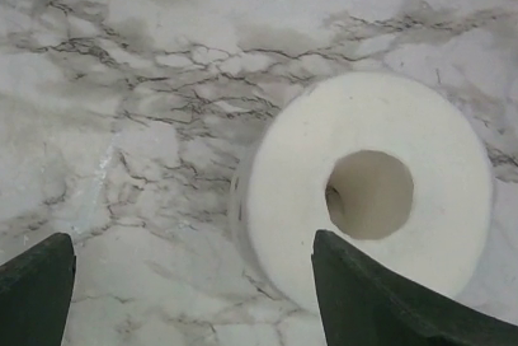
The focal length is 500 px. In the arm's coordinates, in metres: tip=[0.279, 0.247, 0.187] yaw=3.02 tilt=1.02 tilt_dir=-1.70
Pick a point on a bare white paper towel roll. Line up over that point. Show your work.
Bare white paper towel roll: at (370, 158)
Spot straight below the gripper: (197, 248)
Gap right in the picture: about 0.078 m
Gap up in the picture: about 0.038 m
Picture right, in the arm's axes = (cos(yaw), sin(yaw)) = (cos(3.02), sin(3.02)) = (-0.993, 0.121)
Picture up, in the arm's axes = (-sin(yaw), cos(yaw)) = (-0.121, -0.993)
Move = gap right * picture right + gap up * picture up = 0.078 * (-0.993, 0.121) + 0.038 * (-0.121, -0.993) = (-0.082, -0.028) m
Target = tip + move = (0.279, 0.247) + (-0.082, -0.028) = (0.197, 0.219) m
Distance to move = sqrt((-0.082)^2 + (-0.028)^2) = 0.087 m
Already lined up (within 0.02 m)? 0.087 >= 0.02, so no
